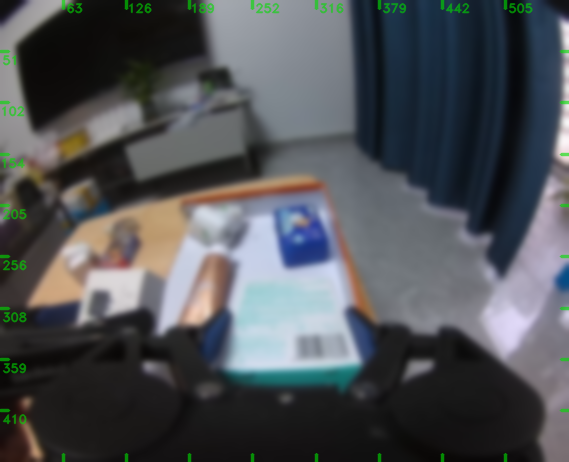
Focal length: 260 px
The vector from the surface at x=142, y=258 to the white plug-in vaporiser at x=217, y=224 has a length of 0.15 metres.
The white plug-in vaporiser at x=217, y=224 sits 0.34 metres from the camera.
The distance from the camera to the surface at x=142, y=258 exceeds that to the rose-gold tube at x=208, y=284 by 0.10 metres.
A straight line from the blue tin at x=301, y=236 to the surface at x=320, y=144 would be 1.59 metres long.
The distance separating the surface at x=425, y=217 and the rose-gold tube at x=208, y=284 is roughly 0.99 metres.
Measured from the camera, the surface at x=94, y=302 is 0.16 metres away.
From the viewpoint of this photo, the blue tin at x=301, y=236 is 0.31 metres away.
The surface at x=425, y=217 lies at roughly 0.99 metres from the camera.
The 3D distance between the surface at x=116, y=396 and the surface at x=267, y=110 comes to 1.75 metres.
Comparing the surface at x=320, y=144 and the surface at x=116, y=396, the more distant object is the surface at x=320, y=144.
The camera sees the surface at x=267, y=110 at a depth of 1.53 metres.
